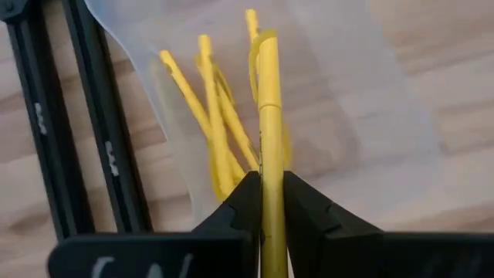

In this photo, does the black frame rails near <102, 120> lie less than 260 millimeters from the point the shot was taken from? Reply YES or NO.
YES
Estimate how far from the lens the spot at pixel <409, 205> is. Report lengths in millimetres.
I'd say 200 millimeters.
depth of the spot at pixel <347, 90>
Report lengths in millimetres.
Its depth is about 206 millimeters.
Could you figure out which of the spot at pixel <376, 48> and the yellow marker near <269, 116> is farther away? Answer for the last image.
Farther: the spot at pixel <376, 48>
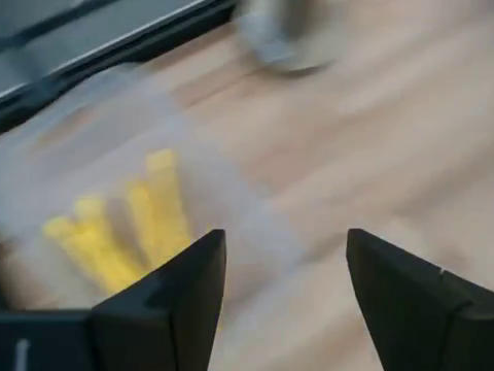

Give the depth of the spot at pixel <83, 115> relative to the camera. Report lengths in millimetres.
Looks like 311 millimeters.
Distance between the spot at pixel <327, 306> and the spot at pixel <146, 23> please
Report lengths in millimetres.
My estimate is 308 millimeters.
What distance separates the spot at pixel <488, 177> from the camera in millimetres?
I'd say 294 millimeters.
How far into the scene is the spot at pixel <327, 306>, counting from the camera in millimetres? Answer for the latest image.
Maybe 263 millimeters.
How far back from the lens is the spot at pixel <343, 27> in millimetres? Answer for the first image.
Approximately 207 millimeters.
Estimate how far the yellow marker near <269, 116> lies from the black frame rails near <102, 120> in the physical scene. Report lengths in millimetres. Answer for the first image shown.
I'd say 162 millimeters.
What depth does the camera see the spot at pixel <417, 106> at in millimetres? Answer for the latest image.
I'd estimate 315 millimeters.
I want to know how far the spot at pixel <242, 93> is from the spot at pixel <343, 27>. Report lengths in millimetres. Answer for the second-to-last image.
Estimated: 100 millimeters.
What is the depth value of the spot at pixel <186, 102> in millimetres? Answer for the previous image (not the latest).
I'd say 217 millimeters.
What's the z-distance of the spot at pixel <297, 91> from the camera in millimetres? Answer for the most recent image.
It's about 319 millimeters away.
